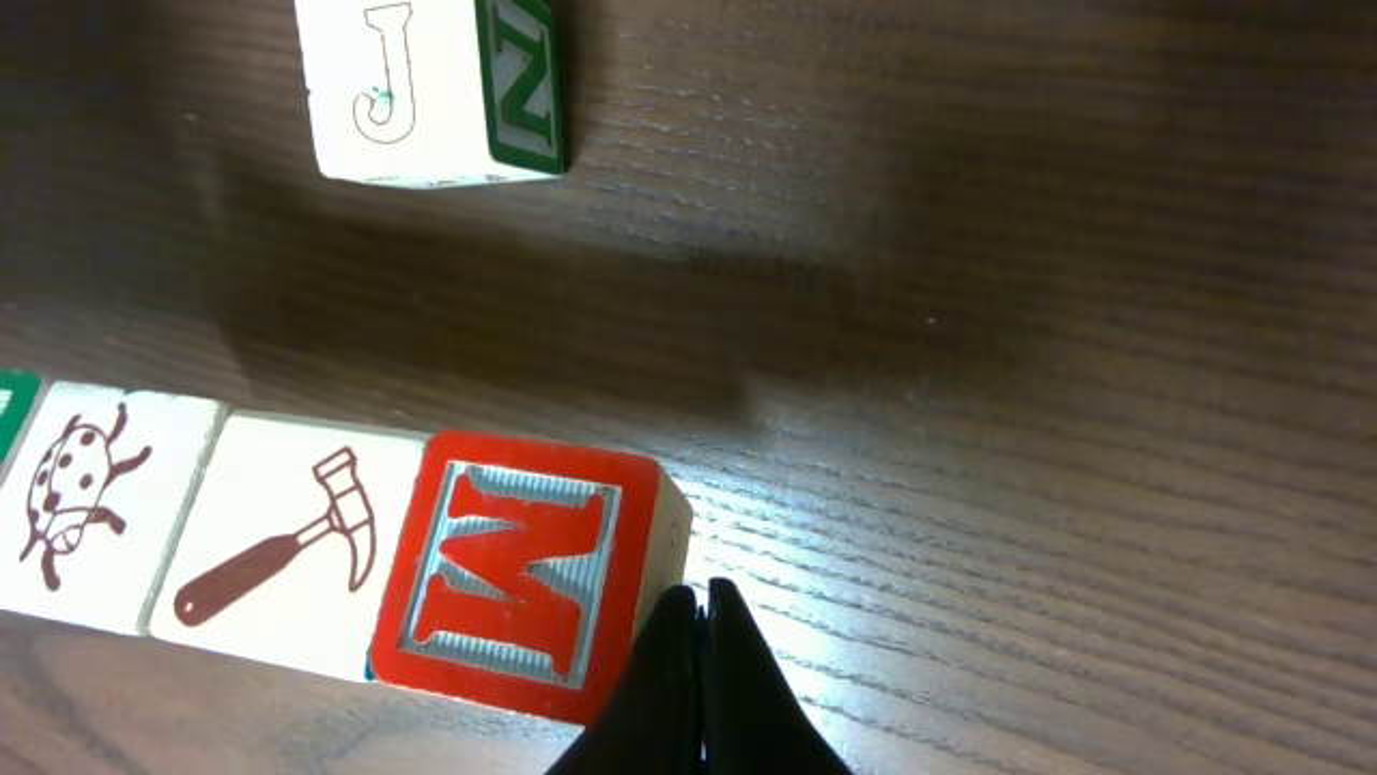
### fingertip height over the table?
1.7 inches

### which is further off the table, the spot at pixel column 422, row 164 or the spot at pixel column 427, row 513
the spot at pixel column 427, row 513

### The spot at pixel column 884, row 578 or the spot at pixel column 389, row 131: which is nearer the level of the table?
the spot at pixel column 884, row 578

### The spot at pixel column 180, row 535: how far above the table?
2.4 inches

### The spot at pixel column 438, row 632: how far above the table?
2.6 inches

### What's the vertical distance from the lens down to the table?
5.0 inches

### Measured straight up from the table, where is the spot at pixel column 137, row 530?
2.4 inches

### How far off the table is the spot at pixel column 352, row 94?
1.2 inches

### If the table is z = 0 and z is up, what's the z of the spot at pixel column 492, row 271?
0.0 inches

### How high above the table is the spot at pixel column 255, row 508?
2.3 inches

